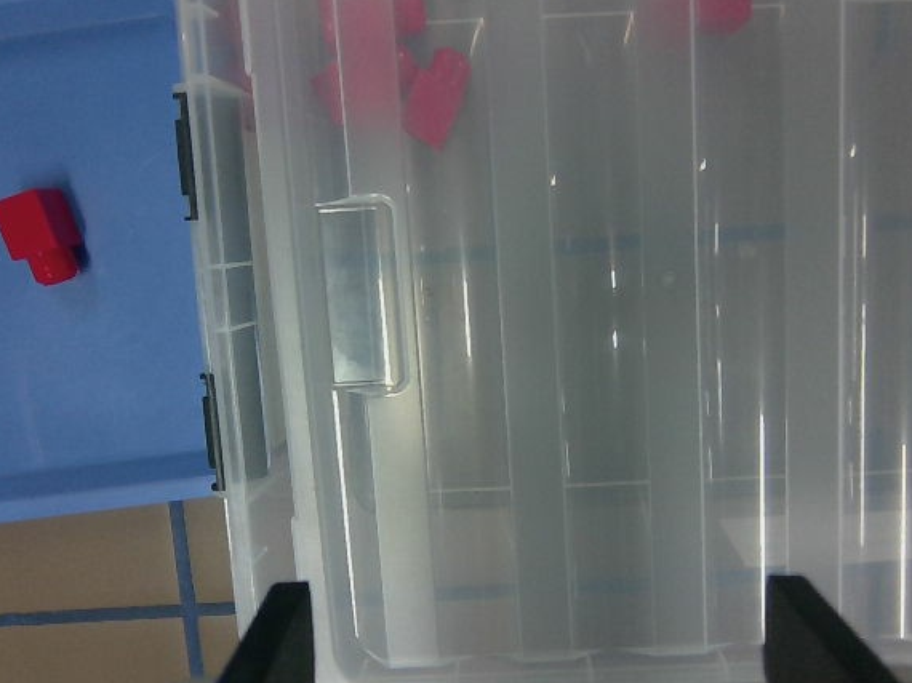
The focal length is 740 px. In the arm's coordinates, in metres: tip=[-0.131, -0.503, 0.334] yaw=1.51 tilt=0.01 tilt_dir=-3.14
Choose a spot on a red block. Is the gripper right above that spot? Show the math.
Red block: pixel (36, 221)
Where the gripper would land: (499, 365)
Offset right in the image ≈ -0.283 m
Offset up in the image ≈ 0.099 m
Image right, in the arm's axes = (cos(yaw), sin(yaw)) = (cos(1.51), sin(1.51)) = (0.061, 0.998)
Image up, in the arm's axes = (-sin(yaw), cos(yaw)) = (-0.998, 0.061)
Move = offset right · image right + offset up · image up = -0.283 · (0.061, 0.998) + 0.099 · (-0.998, 0.061) = (-0.116, -0.276) m
Goal = tip + move = (-0.131, -0.503) + (-0.116, -0.276) = (-0.247, -0.779) m
Distance to move = √((-0.116)² + (-0.276)²) = 0.299 m
Lined up (within 0.02 m)? 0.299 ≥ 0.02, so no
